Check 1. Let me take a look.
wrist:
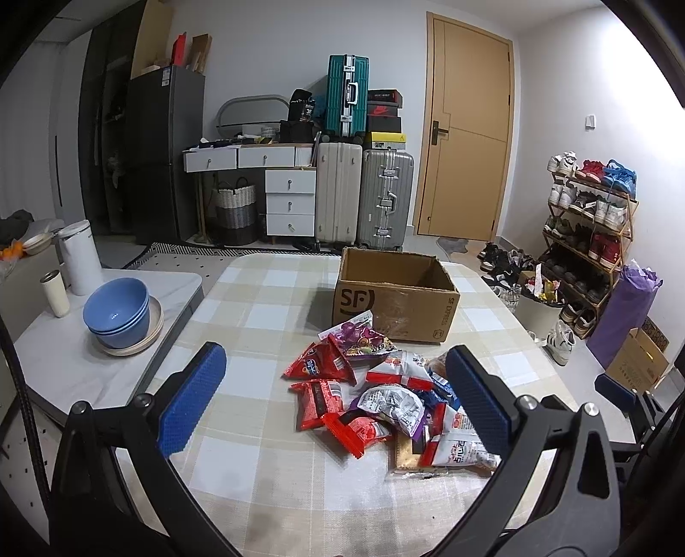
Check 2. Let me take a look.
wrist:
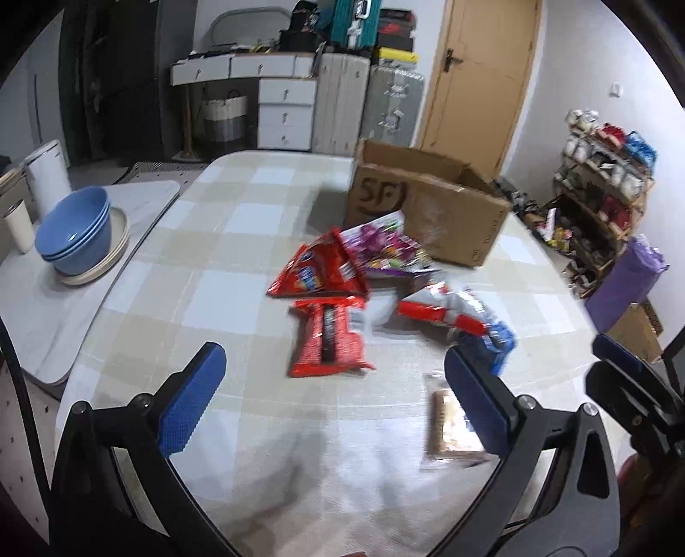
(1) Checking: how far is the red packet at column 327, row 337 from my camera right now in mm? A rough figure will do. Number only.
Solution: 231
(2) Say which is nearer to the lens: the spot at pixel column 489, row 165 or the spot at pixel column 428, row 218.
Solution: spot at pixel column 428, row 218
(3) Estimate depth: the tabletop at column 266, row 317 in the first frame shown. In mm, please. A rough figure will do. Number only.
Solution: 524
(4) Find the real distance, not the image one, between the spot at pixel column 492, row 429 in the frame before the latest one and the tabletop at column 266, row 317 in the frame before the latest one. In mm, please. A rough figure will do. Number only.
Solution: 501
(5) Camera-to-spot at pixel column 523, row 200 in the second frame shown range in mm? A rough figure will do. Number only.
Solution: 1955
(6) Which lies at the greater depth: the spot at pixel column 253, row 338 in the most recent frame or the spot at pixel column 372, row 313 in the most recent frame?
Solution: spot at pixel column 372, row 313 in the most recent frame
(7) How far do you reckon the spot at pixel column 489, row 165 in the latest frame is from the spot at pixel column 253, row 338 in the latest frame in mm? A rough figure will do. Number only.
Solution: 3235
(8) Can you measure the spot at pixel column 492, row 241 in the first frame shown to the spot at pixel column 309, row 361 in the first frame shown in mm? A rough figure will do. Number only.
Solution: 3259
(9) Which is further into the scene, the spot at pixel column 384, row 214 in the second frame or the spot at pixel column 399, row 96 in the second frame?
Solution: spot at pixel column 399, row 96 in the second frame
